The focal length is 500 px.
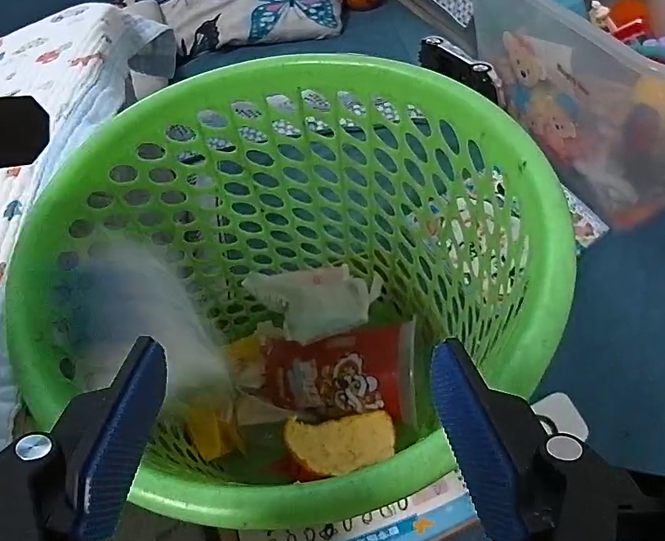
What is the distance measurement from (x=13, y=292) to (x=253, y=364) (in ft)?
0.69

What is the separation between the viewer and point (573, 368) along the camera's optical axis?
460 mm

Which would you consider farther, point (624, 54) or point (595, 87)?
point (595, 87)

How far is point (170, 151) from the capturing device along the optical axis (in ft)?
1.01

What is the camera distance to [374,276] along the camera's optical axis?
39.8cm

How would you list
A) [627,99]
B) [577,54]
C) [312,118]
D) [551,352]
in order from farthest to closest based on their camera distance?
[577,54], [627,99], [312,118], [551,352]

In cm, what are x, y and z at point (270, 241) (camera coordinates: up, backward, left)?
(2.3, -39.7, 4.9)

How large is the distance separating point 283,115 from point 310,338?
0.16 m

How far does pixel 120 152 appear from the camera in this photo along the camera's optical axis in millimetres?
280

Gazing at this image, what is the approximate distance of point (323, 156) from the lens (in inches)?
13.49

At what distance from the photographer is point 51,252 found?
0.23 metres

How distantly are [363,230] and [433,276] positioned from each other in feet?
0.21

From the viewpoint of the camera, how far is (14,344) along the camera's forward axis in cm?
19.0

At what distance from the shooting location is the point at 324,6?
0.99m

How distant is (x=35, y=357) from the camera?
187mm

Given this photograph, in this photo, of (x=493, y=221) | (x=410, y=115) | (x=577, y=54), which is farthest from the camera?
(x=577, y=54)

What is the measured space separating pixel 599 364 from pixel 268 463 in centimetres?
33.5

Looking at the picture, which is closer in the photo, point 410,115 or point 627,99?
point 410,115

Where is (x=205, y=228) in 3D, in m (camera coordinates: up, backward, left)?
(0.030, -0.360, 0.093)

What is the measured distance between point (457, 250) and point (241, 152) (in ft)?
0.52

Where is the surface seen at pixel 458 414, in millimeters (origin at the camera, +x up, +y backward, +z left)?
(-31, -103, -27)

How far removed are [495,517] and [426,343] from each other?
298 millimetres

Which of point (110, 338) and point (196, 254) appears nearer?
point (110, 338)
